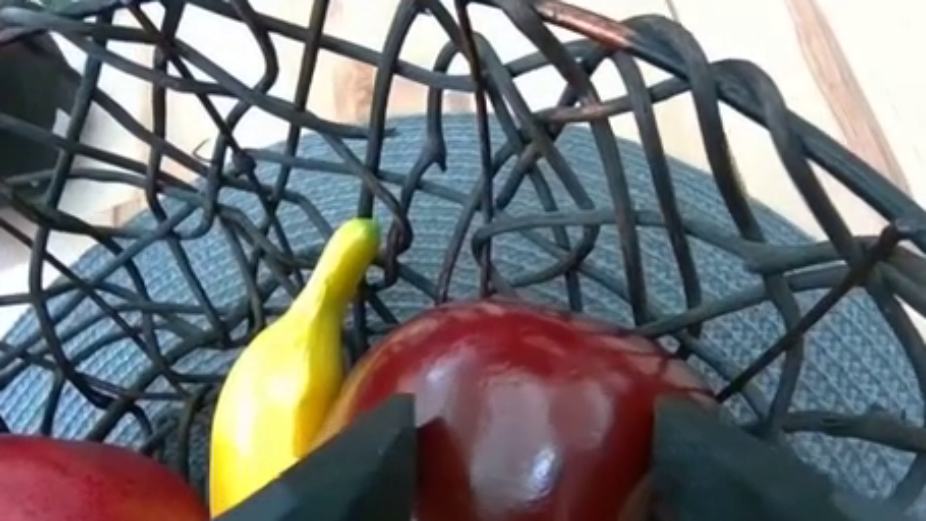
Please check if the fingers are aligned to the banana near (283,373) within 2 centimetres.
No.
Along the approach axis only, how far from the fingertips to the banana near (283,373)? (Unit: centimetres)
Roughly 2.1 centimetres.
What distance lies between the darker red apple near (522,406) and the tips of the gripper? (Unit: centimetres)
Roughly 1.3 centimetres.
